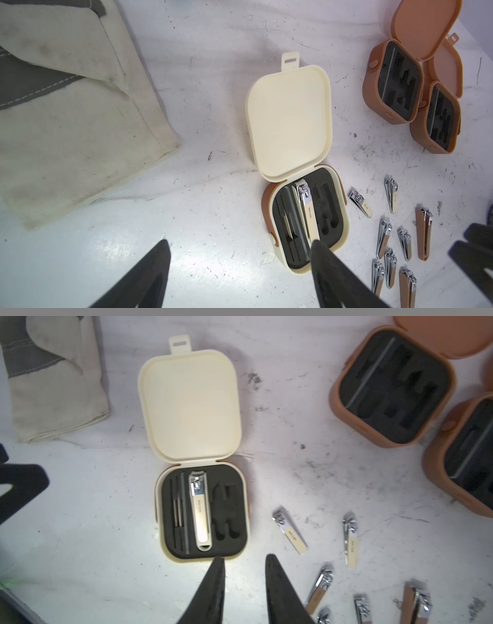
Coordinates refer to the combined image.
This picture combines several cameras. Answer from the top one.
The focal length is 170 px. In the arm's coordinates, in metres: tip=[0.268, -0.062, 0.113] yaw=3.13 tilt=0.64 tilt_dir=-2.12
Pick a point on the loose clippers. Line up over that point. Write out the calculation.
Loose clippers: at (361, 201)
Spot straight below the gripper: (210, 208)
Offset right in the picture ≈ 0.215 m
Offset up in the picture ≈ -0.009 m (measured parallel to the ground, though from here the point appears above the landing spot)
Picture right, in the arm's axes = (cos(yaw), sin(yaw)) = (cos(3.13), sin(3.13)) = (-1.000, 0.012)
Picture up, in the arm's axes = (-sin(yaw), cos(yaw)) = (-0.012, -1.000)
Move = offset right × picture right + offset up × picture up = 0.215 × (-1.000, 0.012) + (-0.009) × (-0.012, -1.000) = (-0.215, 0.012) m
New position = tip + move = (0.268, -0.062) + (-0.215, 0.012) = (0.053, -0.050) m
Distance to move = √((-0.215)² + 0.012²) = 0.215 m
Lined up to begin with (within 0.02 m)? 0.215 ≥ 0.02, so no
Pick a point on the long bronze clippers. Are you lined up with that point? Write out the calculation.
Long bronze clippers: at (423, 234)
Spot straight below the gripper: (210, 208)
Offset right in the picture ≈ 0.371 m
Offset up in the picture ≈ -0.074 m
Picture right, in the arm's axes = (cos(yaw), sin(yaw)) = (cos(3.13), sin(3.13)) = (-1.000, 0.012)
Picture up, in the arm's axes = (-sin(yaw), cos(yaw)) = (-0.012, -1.000)
Move = offset right × picture right + offset up × picture up = 0.371 × (-1.000, 0.012) + (-0.074) × (-0.012, -1.000) = (-0.370, 0.078) m
New position = tip + move = (0.268, -0.062) + (-0.370, 0.078) = (-0.102, 0.016) m
Distance to move = √((-0.370)² + 0.078²) = 0.378 m
Lined up (within 0.02 m)? 0.378 ≥ 0.02, so no
